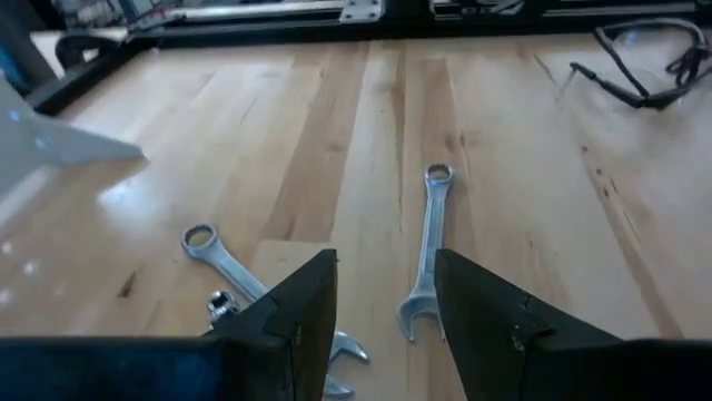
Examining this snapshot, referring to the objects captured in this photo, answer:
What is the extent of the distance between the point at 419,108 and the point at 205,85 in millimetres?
239

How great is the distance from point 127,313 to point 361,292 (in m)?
0.128

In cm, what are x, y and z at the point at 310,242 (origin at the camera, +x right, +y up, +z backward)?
(-2.9, -2.4, -22.2)

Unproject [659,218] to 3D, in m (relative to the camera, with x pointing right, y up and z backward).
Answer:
(0.181, -0.009, -0.214)

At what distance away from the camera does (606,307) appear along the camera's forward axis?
17.7 cm

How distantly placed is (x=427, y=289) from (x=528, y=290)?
53 mm

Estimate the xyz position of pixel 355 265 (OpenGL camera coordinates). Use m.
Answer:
(-0.002, -0.036, -0.207)

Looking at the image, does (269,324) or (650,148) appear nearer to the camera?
(269,324)

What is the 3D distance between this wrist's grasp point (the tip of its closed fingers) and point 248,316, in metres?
0.054

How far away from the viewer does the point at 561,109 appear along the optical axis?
0.305m

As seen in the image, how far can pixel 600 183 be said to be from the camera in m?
0.239

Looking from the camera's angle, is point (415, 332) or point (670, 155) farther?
point (670, 155)

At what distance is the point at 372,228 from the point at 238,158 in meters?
0.134

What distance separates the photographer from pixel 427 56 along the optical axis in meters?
0.404

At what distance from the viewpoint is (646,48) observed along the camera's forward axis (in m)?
0.372

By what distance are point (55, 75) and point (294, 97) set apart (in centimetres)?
60.0

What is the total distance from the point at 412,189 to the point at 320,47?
281 mm

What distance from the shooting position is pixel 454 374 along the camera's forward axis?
0.526ft

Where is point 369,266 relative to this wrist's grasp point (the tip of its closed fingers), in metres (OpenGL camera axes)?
(-0.003, -0.017, -0.097)

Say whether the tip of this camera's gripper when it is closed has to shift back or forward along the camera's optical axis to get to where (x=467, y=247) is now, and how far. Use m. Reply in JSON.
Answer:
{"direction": "forward", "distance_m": 0.101}

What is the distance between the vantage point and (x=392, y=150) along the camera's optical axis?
283 millimetres

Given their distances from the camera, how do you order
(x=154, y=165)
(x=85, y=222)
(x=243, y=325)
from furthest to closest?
1. (x=154, y=165)
2. (x=85, y=222)
3. (x=243, y=325)

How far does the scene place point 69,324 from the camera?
0.635ft

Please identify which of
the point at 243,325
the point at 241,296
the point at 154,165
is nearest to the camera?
the point at 243,325

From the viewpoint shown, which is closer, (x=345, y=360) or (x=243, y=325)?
(x=243, y=325)

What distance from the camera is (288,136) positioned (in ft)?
1.013

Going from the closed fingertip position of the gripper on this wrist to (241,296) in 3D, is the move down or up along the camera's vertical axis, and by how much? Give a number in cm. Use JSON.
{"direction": "down", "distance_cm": 3.2}
